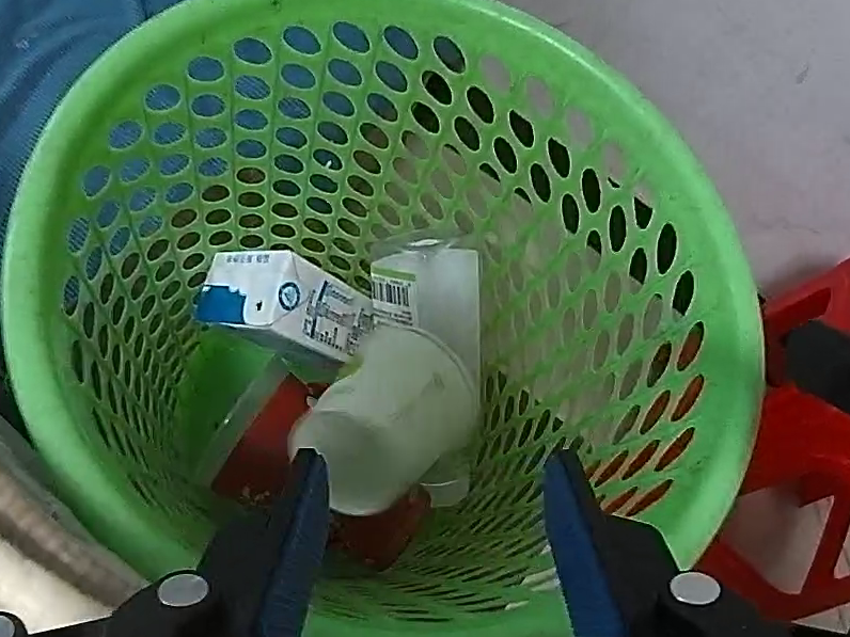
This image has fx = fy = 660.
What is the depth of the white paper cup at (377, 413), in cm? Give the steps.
True span ~ 6.0 cm
Opposite edges: (344, 374), (427, 472)
Apparent span = sqrt((427 - 344)**2 + (472 - 374)**2) = 128 px
Distance = focal length * true span / apparent span = 660 * 6.0 / 128 = 30.9 cm
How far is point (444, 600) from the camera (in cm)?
21.0
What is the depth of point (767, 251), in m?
0.883
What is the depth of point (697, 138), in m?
0.823
